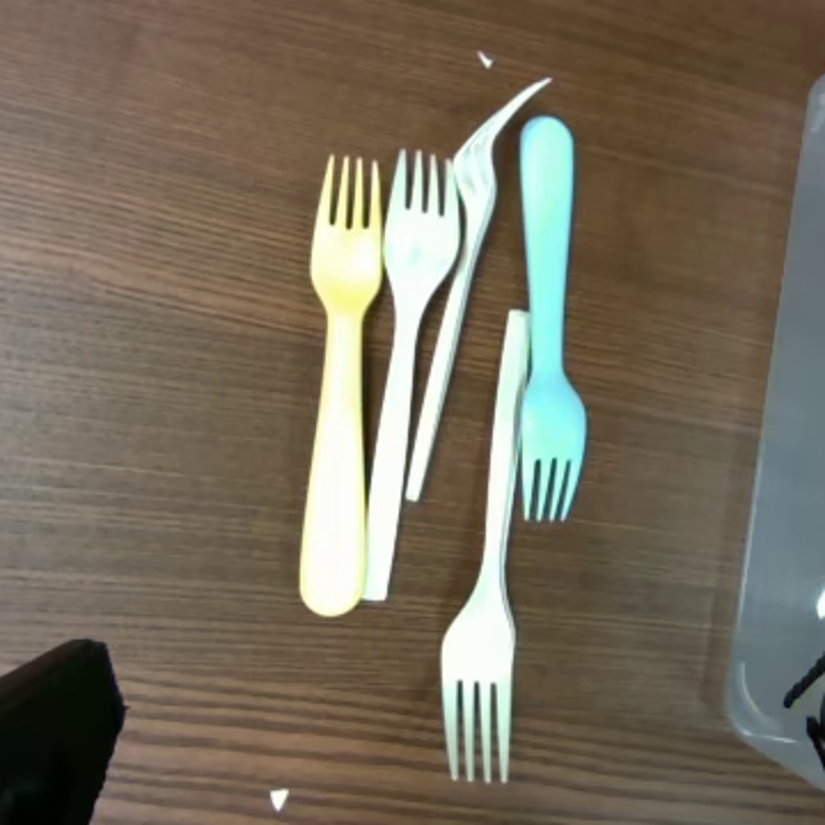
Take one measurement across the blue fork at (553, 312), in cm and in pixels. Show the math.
Physical size ≈ 15.6 cm
Edges: (553, 120), (553, 519)
Apparent size = 519 − 120 = 399 px
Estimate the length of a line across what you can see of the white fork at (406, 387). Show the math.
Physical size ≈ 16.4 cm
Edges: (386, 596), (429, 159)
Apparent size = √((429 − 386)² + (596 − 159)²) = 439 px
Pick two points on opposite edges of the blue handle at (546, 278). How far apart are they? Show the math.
Physical size ≈ 10.0 cm
Edges: (546, 118), (546, 367)
Apparent size = 367 − 118 = 249 px
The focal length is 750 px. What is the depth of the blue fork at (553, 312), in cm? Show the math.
Distance = focal length × physical size / apparent size = 750 × 15.6 / 399 = 29.3 cm
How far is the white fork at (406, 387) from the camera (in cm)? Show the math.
Distance = focal length × physical size / apparent size = 750 × 16.4 / 439 = 28.0 cm
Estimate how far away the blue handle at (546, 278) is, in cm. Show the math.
Distance = focal length × physical size / apparent size = 750 × 10.0 / 249 = 30.1 cm
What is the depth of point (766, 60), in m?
0.33
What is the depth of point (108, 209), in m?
0.25
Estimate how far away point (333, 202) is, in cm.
27.3
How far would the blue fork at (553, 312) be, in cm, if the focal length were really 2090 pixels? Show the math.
Distance = focal length × physical size / apparent size = 2090 × 15.6 / 399 = 81.7 cm
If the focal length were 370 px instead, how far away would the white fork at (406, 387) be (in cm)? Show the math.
Distance = focal length × physical size / apparent size = 370 × 16.4 / 439 = 13.8 cm
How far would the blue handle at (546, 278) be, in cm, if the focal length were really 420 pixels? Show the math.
Distance = focal length × physical size / apparent size = 420 × 10.0 / 249 = 16.9 cm
